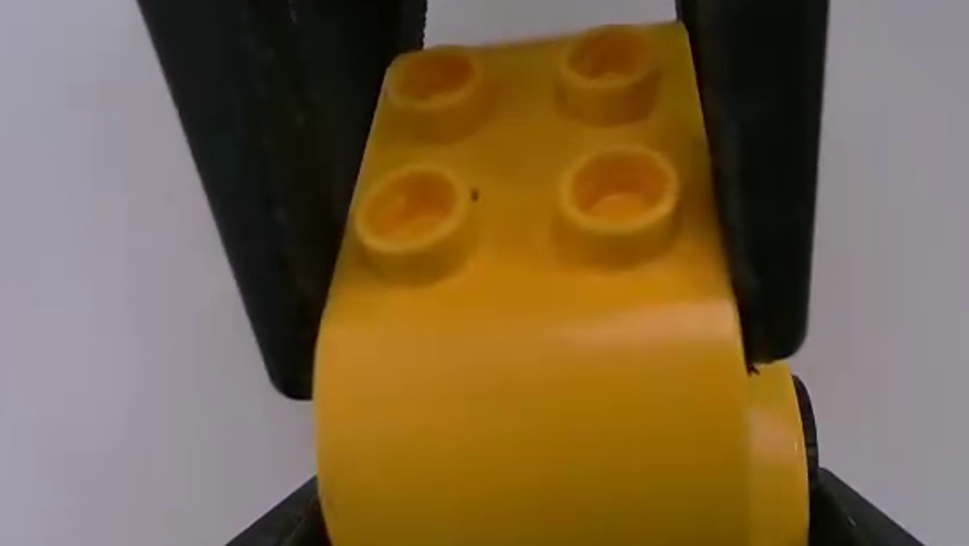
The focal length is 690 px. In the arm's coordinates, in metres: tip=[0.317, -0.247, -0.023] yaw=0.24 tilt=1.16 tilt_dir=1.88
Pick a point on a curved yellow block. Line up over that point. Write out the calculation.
Curved yellow block: at (530, 429)
Spot straight below the gripper: (566, 509)
Gap right in the picture ≈ 0.004 m
Gap up in the picture ≈ -0.010 m, after correcting for the viewing angle (in raw pixels, the point is above the landing spot)
Picture right, in the arm's axes = (cos(yaw), sin(yaw)) = (cos(0.24), sin(0.24)) = (0.971, 0.238)
Picture up, in the arm's axes = (-sin(yaw), cos(yaw)) = (-0.238, 0.971)
Move = gap right × picture right + gap up × picture up = 0.004 × (0.971, 0.238) + (-0.010) × (-0.238, 0.971) = (0.006, -0.009) m
Target = tip + move = (0.317, -0.247) + (0.006, -0.009) = (0.323, -0.256) m
Distance to move = √(0.006² + (-0.009)²) = 0.011 m
Lined up before moving (within 0.02 m)? 0.011 < 0.02, so yes
